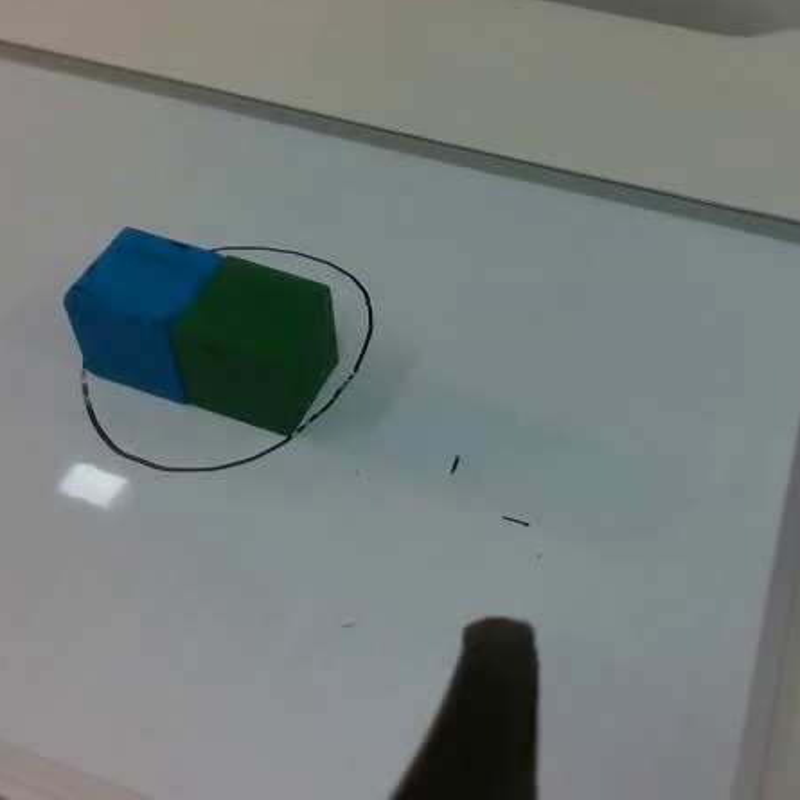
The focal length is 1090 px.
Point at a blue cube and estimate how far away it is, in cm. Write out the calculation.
Location: (130, 295)
Opposite edges: (116, 379), (157, 238)
Apparent size = sqrt((157 - 116)**2 + (379 - 238)**2) = 147 px
Real size ~ 6.4 cm
Depth = focal length * real size / apparent size = 1090 * 6.4 / 147 = 47.5 cm
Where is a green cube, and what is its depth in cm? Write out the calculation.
Location: (254, 340)
Opposite edges: (179, 318), (331, 368)
Apparent size = sqrt((331 - 179)**2 + (368 - 318)**2) = 160 px
Real size ~ 6.9 cm
Depth = focal length * real size / apparent size = 1090 * 6.9 / 160 = 47.0 cm
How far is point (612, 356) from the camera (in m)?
0.502
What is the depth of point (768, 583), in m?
0.423
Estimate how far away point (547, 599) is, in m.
0.416
